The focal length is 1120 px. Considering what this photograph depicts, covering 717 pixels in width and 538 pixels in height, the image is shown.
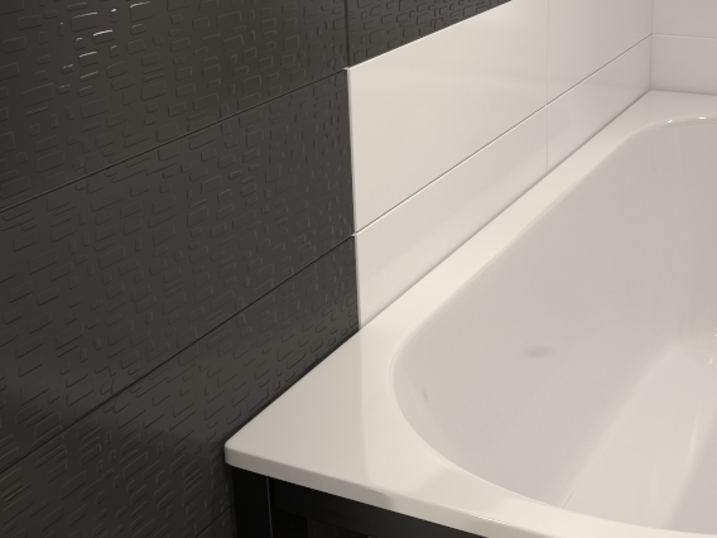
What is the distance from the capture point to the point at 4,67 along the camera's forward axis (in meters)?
1.15

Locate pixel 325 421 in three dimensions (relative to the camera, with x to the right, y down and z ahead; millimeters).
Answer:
(-46, 216, 1647)

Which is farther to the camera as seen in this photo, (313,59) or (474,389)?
(474,389)

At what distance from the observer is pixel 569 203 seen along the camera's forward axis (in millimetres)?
2526

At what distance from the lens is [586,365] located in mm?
2668

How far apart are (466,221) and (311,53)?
2.32 feet

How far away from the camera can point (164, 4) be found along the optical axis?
1.35 metres

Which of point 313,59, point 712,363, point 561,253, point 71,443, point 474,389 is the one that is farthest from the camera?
point 712,363

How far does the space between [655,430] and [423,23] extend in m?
1.32

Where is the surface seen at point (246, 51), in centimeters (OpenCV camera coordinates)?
(-15, -29, 151)

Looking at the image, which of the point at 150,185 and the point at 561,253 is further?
the point at 561,253

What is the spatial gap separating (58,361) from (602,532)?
67 cm

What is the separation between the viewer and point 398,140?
194 cm

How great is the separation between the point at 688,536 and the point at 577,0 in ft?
5.30

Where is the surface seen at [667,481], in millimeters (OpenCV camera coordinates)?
(701, 481, 2555)

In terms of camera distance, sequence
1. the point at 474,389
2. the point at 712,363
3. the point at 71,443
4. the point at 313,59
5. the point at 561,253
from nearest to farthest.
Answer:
1. the point at 71,443
2. the point at 313,59
3. the point at 474,389
4. the point at 561,253
5. the point at 712,363

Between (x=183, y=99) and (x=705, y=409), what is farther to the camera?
(x=705, y=409)

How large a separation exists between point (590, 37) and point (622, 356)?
0.83 meters

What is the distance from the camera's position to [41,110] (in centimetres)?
121

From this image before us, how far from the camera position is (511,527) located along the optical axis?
1.40 meters

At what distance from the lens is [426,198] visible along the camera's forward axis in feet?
6.79

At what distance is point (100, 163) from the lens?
1.30m

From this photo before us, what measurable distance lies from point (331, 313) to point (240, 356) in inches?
9.7
